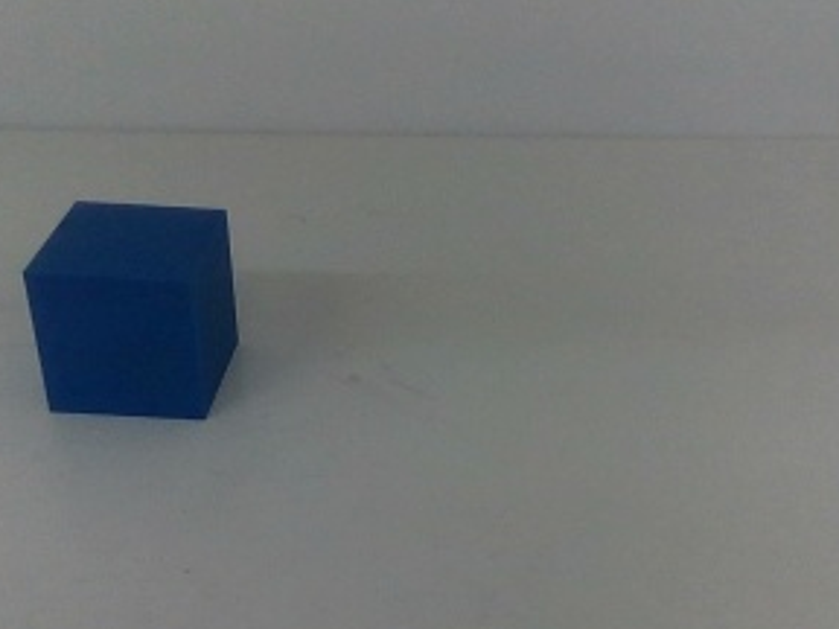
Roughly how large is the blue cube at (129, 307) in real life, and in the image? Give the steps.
True span ≈ 6.8 cm
Edge pixels: (124, 415), (134, 205)
Apparent span = √((134 − 124)² + (415 − 205)²) = 210 px
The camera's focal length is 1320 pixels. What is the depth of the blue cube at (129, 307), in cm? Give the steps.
Distance = focal length × true span ÷ apparent span = 1320 × 6.8 ÷ 210 = 42.7 cm
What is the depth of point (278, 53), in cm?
62.1
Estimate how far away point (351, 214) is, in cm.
56.2
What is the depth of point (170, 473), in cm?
40.6
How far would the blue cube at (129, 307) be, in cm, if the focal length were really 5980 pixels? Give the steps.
Distance = focal length × true span ÷ apparent span = 5980 × 6.8 ÷ 210 = 193.6 cm
